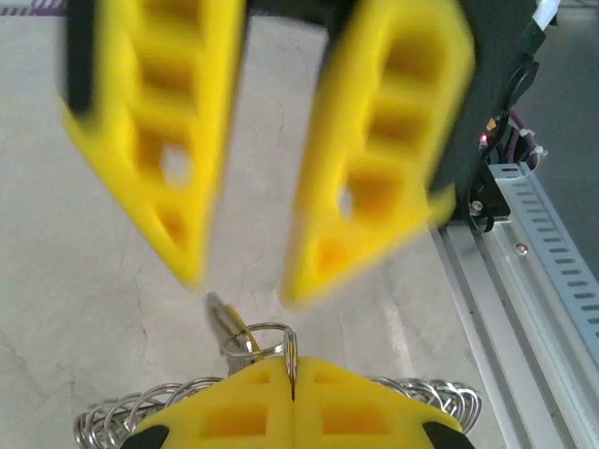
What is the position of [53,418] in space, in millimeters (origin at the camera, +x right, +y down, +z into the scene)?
(-156, 123, 250)

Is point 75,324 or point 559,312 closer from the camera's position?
point 75,324

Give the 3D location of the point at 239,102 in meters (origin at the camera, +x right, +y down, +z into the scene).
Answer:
(-0.066, -0.134, 0.444)

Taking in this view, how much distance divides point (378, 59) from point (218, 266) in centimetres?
27.7

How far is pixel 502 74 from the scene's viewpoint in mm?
68

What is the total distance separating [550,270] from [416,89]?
34.2cm

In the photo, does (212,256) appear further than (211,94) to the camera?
Yes

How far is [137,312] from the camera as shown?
296mm

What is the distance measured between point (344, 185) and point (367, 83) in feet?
0.061

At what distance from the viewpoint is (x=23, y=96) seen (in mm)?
427

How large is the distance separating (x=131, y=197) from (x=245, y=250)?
0.874ft

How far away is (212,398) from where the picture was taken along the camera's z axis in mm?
71

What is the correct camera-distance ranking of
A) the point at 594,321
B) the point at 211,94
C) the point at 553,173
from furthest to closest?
the point at 553,173
the point at 594,321
the point at 211,94

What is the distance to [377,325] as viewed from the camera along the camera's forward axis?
30.4 cm

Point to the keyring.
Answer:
(265,334)

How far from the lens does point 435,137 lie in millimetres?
70

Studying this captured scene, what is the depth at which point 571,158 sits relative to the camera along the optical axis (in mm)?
427

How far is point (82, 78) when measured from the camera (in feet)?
0.205
